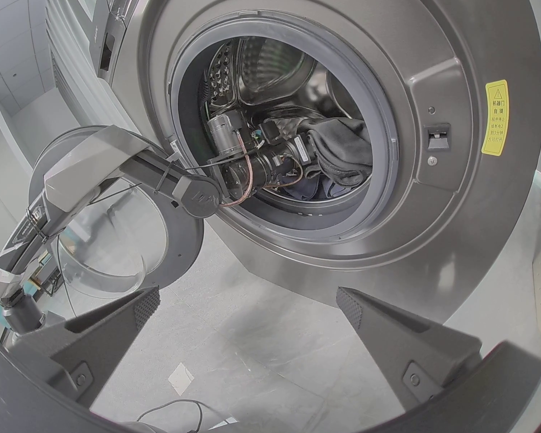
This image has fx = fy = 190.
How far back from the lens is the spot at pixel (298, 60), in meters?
The camera is 0.338 m from the spot at pixel (298, 60).

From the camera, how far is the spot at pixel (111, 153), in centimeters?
Somewhere near 16.6 cm.

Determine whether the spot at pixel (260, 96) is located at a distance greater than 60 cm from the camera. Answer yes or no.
No.

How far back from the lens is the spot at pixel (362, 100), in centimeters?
12.2 cm from the camera.

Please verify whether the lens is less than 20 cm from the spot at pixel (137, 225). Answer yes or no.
No.

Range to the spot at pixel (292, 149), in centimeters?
30.1 cm, roughly.

